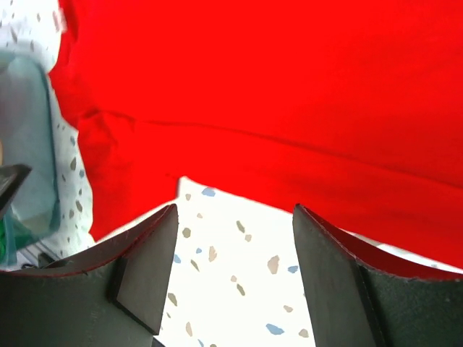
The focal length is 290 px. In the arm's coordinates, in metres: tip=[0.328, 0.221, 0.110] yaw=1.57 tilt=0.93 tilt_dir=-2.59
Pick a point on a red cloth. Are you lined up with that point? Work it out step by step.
Red cloth: pixel (323, 105)
Going straight down, the gripper lands at: (303, 188)
Error right in the picture ≈ 0.015 m
Error up in the picture ≈ 0.063 m
Picture right, in the arm's axes = (cos(yaw), sin(yaw)) = (cos(1.57), sin(1.57)) = (0.001, 1.000)
Picture up, in the arm's axes = (-sin(yaw), cos(yaw)) = (-1.000, 0.001)
Move = error right * picture right + error up * picture up = 0.015 * (0.001, 1.000) + 0.063 * (-1.000, 0.001) = (-0.063, 0.015) m
New position = tip + move = (0.328, 0.221) + (-0.063, 0.015) = (0.265, 0.236) m
Distance to move = sqrt((-0.063)^2 + 0.015^2) = 0.065 m
Lined up (within 0.02 m)? 0.065 >= 0.02, so no
